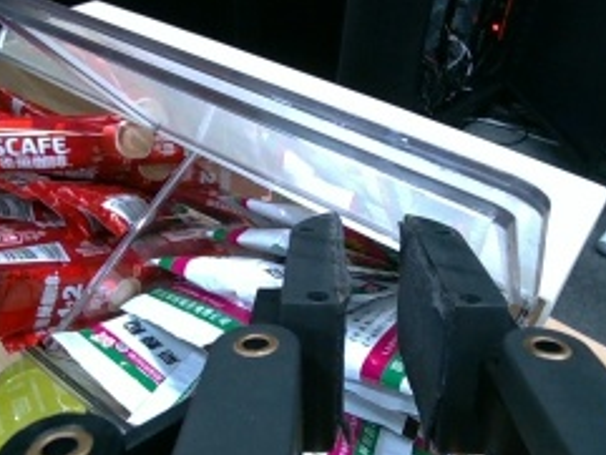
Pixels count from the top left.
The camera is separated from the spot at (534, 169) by 18.6 cm.
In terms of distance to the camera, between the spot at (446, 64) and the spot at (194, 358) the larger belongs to the spot at (446, 64).
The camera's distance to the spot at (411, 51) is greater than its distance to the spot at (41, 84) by 103.0 cm.
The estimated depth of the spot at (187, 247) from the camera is 21.2 cm.
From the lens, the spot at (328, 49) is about 173.9 cm away.
